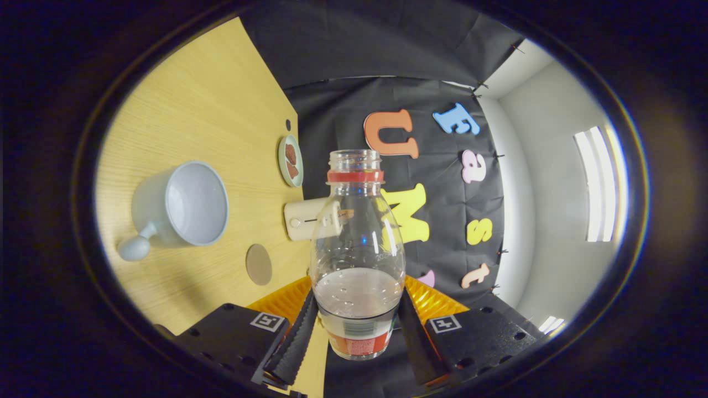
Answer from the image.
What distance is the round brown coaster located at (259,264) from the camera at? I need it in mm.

326 millimeters.

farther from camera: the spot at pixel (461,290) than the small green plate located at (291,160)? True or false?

True.

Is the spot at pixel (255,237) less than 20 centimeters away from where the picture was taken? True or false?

False.

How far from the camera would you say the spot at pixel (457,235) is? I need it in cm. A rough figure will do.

103 centimeters.

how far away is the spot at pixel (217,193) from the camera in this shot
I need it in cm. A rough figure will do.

15 centimeters.

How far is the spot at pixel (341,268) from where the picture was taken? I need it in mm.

91 millimeters.

